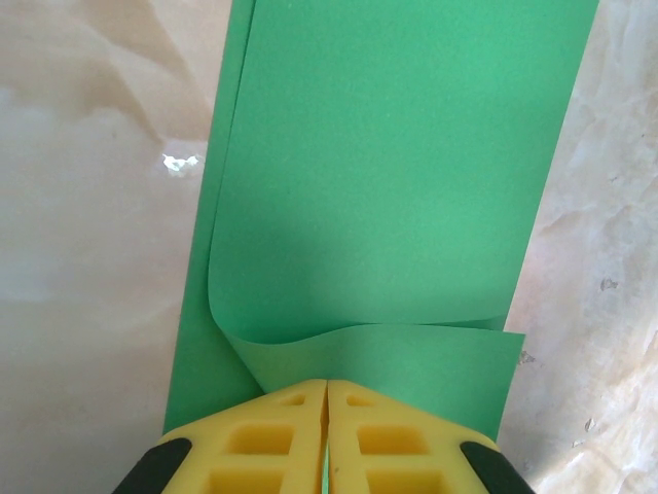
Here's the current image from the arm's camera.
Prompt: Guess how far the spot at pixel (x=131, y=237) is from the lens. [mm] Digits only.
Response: 65

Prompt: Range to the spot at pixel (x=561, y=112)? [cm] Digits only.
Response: 11.6

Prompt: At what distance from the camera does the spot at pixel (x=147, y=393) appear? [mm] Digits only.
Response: 73

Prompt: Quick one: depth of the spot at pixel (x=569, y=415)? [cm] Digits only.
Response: 16.9

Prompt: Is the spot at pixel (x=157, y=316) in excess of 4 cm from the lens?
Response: yes

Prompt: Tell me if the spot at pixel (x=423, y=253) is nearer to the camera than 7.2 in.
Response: yes

